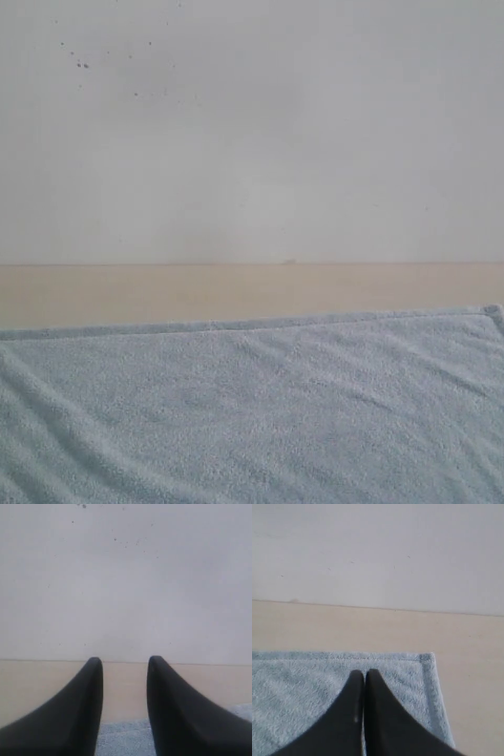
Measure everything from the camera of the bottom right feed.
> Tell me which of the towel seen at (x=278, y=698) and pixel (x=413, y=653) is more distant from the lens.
pixel (x=413, y=653)
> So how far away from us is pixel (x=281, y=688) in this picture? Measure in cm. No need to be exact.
40
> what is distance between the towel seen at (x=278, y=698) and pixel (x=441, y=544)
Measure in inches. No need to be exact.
14
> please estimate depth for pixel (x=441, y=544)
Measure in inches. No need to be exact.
17
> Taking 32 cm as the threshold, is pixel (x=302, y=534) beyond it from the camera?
Yes
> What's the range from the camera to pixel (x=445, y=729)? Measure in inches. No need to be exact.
14
